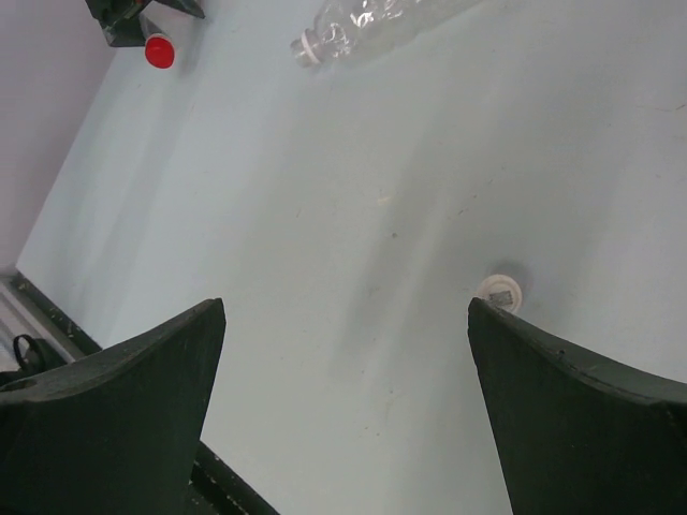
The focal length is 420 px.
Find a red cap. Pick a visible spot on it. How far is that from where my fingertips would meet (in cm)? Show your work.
Where the fingertips would meet: pixel (344, 307), depth: about 14.9 cm
Red cap: pixel (158, 47), depth: about 46.8 cm
Ahead = object depth - fingertip depth = 46.8 - 14.9 = 31.9 cm
Right of the fingertips: about -21.3 cm
Down from the fingertips: about -25.6 cm
Total distance = sqrt(ahead^2 + right^2 + down^2) = sqrt(31.9^2 + (-21.3)^2 + (-25.6)^2) = 46.1 cm
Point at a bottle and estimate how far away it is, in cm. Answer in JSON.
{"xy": [349, 29], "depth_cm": 43.2}
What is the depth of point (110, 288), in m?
0.518
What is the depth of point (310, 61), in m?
0.448
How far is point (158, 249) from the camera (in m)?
0.491
